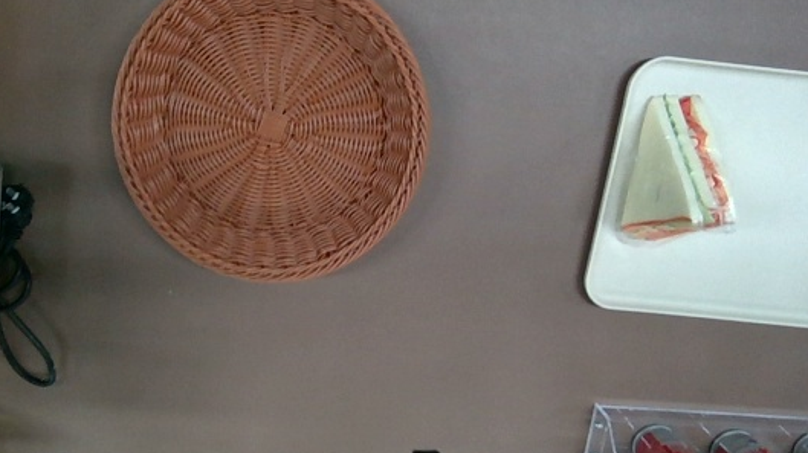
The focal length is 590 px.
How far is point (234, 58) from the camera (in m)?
0.574
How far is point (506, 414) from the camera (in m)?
0.676
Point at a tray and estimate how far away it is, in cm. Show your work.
Position in the image: (749, 272)
Edge pixels: (697, 315), (721, 63)
Size in pixels = sqrt((721 - 697)^2 + (315 - 63)^2) = 253 px
True size: about 26.6 cm
Distance = focal length * true size / size in pixels = 590 * 26.6 / 253 = 62.0 cm
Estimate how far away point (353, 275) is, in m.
0.638
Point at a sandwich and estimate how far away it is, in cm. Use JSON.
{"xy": [678, 195], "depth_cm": 53.7}
